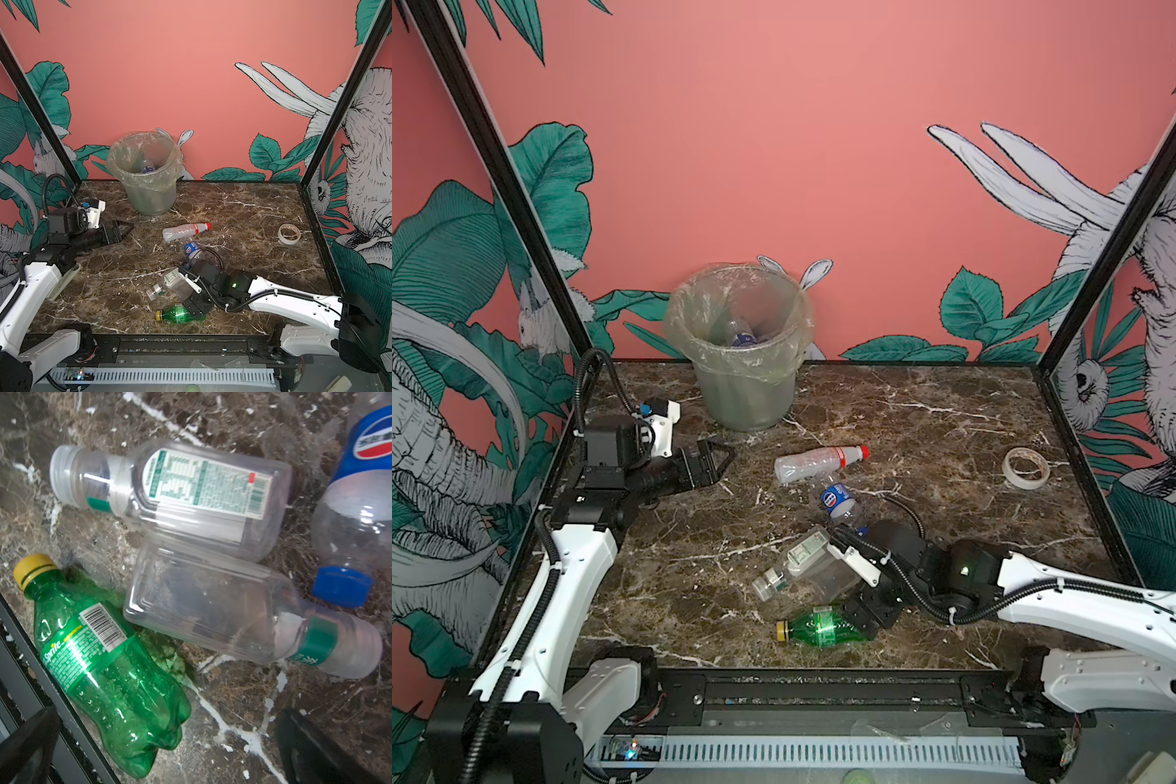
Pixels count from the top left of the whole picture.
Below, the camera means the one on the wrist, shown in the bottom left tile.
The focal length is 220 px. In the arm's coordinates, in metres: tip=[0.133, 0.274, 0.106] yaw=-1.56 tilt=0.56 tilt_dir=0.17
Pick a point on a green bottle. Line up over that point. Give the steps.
Green bottle: at (106, 660)
Where the gripper would land: (171, 681)
Gap right in the image: about -0.039 m
Gap up in the image: about 0.016 m
Image right, in the arm's axes = (cos(yaw), sin(yaw)) = (cos(-1.56), sin(-1.56)) = (0.011, -1.000)
Image up, in the arm's axes = (-sin(yaw), cos(yaw)) = (1.000, 0.011)
Move = gap right * image right + gap up * image up = -0.039 * (0.011, -1.000) + 0.016 * (1.000, 0.011) = (0.016, 0.039) m
New position = tip + move = (0.133, 0.274) + (0.016, 0.039) = (0.149, 0.313) m
Length of the move = sqrt(0.016^2 + 0.039^2) = 0.042 m
Lined up already (within 0.02 m)? 0.042 >= 0.02, so no
